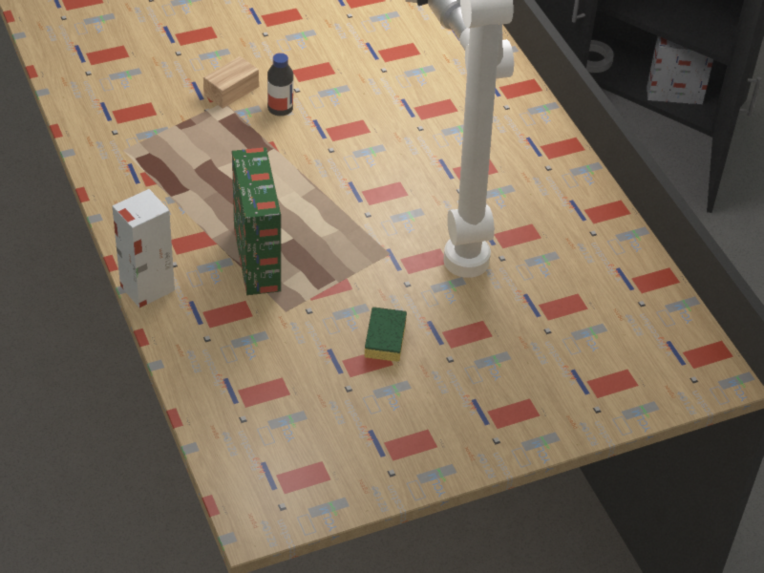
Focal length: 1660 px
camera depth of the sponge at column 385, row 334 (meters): 2.85
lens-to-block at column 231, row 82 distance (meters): 3.26
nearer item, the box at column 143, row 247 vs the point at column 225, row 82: box at column 143, row 247
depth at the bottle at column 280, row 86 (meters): 3.21
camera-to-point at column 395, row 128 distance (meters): 3.26
